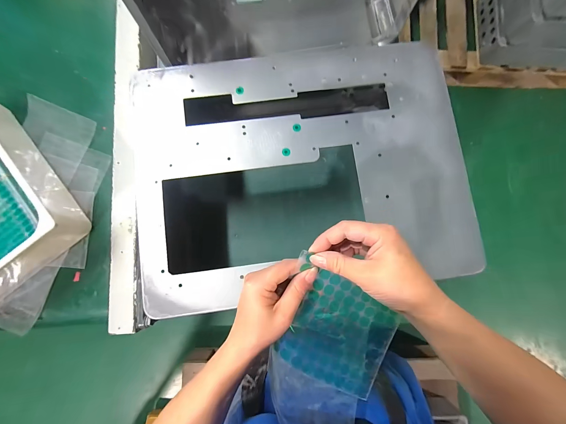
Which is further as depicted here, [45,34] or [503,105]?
[503,105]

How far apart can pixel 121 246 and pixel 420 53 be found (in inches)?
22.85

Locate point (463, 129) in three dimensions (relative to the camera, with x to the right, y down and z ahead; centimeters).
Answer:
(112.2, -51.0, 157.6)

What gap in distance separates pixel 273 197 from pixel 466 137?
166.1 centimetres

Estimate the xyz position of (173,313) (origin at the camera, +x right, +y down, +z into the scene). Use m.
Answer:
(-0.139, 0.131, 0.325)

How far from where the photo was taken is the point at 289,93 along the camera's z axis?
1.211 feet

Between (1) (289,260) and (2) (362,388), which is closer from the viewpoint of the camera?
(1) (289,260)

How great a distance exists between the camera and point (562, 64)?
1.15m

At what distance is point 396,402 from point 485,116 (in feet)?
5.71

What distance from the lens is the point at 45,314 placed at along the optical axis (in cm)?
44.9

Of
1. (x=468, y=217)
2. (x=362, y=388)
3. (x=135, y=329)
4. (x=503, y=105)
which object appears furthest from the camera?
(x=503, y=105)

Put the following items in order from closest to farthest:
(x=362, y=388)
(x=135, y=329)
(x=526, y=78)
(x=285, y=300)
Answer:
(x=285, y=300) → (x=362, y=388) → (x=135, y=329) → (x=526, y=78)

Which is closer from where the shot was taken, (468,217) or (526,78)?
(468,217)

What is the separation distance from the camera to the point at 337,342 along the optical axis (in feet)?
0.88

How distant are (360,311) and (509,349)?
121 mm

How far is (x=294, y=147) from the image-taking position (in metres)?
0.36

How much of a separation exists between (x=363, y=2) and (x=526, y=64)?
1.15 m

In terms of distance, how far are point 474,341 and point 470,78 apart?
1496mm

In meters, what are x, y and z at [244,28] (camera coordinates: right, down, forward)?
(-0.078, -0.376, 0.519)

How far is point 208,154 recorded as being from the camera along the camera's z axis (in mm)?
353

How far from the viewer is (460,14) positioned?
118.8 centimetres

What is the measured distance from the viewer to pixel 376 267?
0.712 ft

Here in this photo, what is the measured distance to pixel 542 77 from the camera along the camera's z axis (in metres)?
1.24
